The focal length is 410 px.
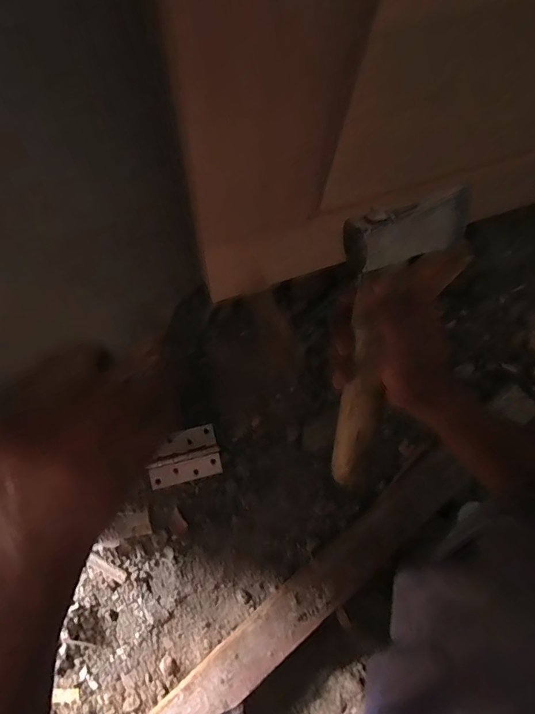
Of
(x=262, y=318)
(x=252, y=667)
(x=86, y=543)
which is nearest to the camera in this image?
(x=86, y=543)

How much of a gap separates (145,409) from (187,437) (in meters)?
0.072

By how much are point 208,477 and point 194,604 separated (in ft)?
0.549

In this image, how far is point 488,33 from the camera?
687 mm

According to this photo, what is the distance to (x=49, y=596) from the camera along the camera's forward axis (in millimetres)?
226

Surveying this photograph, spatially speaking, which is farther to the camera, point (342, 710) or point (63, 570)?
point (342, 710)

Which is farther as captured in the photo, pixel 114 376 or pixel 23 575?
pixel 114 376

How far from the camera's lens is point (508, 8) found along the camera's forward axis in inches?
25.45

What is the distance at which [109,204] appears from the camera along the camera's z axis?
1.695 ft

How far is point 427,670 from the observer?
0.268 meters

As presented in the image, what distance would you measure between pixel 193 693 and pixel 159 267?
538mm

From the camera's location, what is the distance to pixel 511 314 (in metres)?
0.627

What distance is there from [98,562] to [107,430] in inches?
7.02

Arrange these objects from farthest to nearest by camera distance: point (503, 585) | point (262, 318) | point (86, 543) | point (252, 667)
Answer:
point (262, 318)
point (252, 667)
point (86, 543)
point (503, 585)

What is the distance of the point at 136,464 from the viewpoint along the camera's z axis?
570 millimetres

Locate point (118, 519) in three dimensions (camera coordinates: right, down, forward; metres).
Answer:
(-0.198, 0.216, 0.552)

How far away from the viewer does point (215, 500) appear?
58.6 cm

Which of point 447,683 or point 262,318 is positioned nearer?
point 447,683

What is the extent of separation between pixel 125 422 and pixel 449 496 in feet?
1.450

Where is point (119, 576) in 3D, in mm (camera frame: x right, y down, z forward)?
(-199, 296, 560)

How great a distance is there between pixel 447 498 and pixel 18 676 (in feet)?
1.601

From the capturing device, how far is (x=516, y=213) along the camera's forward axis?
0.640 m

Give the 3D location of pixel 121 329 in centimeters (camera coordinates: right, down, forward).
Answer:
(-19.9, -3.8, 56.4)
